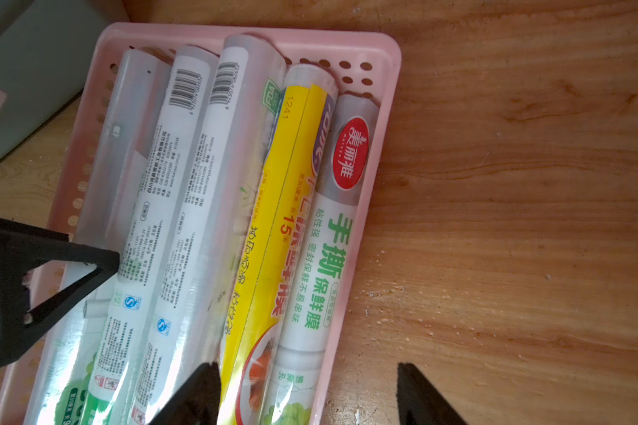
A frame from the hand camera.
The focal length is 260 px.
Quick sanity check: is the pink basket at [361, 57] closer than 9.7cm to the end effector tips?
no
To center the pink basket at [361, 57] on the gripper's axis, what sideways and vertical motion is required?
right by 3.0cm, then up by 10.5cm
